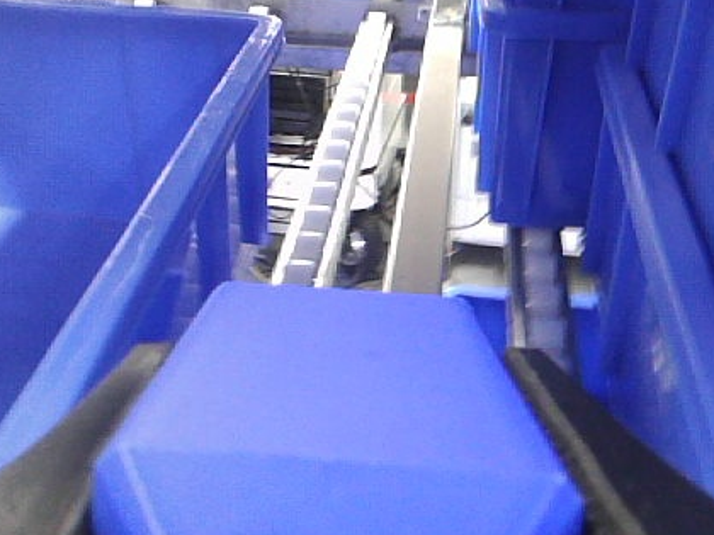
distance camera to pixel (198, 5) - 102.5 centimetres
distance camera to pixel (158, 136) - 58.7 centimetres
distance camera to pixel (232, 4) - 103.6 centimetres
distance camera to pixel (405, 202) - 63.4 centimetres
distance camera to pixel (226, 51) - 54.1 centimetres
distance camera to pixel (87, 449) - 8.8 centimetres
